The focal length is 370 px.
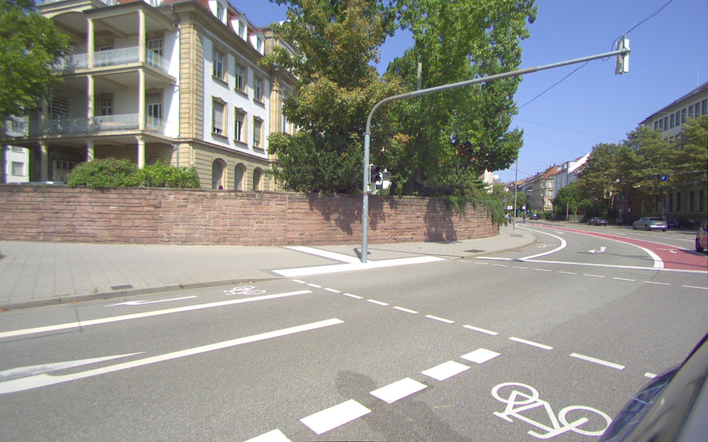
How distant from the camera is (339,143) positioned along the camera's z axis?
51.8ft

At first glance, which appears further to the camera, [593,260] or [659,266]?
[593,260]

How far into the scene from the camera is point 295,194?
16.1m

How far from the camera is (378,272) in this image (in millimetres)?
10236

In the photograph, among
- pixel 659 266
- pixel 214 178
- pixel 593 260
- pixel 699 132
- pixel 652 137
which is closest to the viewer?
pixel 659 266

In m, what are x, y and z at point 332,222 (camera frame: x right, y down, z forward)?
(-0.77, 0.26, 16.85)

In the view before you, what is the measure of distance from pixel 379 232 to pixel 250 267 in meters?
8.95

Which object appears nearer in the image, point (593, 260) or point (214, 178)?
point (593, 260)

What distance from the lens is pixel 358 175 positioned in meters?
15.8

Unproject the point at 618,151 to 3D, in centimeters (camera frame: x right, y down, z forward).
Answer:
(5241, -1217, 7135)

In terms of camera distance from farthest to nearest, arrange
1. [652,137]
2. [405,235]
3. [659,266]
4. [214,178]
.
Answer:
1. [652,137]
2. [214,178]
3. [405,235]
4. [659,266]

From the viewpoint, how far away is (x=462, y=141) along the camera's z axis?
3166 cm

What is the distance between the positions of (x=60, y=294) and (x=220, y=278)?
2.85m

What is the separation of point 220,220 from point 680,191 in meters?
73.7

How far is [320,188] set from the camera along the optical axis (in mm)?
16478

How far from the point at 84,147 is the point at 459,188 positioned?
95.4 feet

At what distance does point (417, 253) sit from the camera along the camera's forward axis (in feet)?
48.3

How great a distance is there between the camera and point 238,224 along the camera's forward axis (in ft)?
50.3

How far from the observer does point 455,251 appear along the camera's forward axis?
1521 centimetres

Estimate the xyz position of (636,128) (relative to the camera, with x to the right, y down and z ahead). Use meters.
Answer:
(45.91, -13.56, 58.58)

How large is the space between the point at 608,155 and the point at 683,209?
16438mm

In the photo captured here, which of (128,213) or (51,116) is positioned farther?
(51,116)

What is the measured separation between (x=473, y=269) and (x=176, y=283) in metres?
8.02
